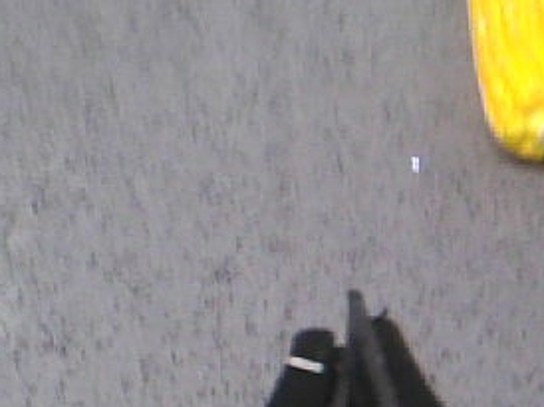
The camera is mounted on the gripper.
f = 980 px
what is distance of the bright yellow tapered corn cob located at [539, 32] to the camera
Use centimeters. ~38 cm
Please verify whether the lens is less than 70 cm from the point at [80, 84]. yes
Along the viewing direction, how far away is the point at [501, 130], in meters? ~0.38 m
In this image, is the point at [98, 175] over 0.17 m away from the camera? yes
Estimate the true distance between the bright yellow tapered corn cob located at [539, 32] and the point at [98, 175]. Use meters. ~0.19 m
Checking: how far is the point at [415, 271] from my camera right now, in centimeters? ~36 cm
